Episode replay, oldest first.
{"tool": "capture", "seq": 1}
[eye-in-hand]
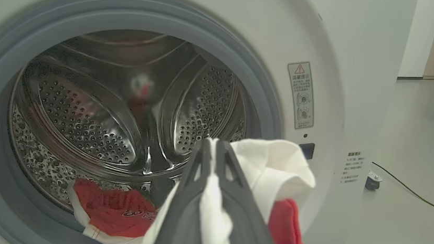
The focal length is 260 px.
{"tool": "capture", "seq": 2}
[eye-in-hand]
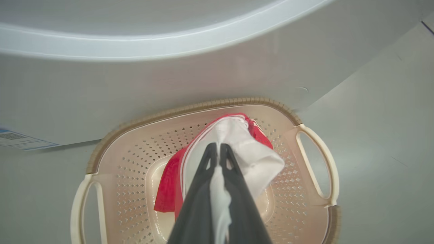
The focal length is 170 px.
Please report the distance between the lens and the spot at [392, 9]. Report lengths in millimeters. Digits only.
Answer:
129
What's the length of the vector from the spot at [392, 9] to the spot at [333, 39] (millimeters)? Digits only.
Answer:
48
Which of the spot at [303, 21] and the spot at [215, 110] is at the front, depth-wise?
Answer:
spot at [303, 21]
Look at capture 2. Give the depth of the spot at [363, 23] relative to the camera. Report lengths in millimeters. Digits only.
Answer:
144
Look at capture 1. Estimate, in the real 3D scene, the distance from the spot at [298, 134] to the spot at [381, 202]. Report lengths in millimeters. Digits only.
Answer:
873
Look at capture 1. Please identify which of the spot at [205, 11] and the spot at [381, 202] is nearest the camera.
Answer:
spot at [205, 11]
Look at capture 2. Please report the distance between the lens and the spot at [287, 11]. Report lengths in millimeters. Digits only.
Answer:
127
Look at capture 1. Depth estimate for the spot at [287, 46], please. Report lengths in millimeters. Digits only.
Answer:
246
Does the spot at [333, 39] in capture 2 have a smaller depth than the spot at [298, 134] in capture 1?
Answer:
Yes
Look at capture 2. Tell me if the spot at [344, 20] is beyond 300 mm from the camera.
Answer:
No
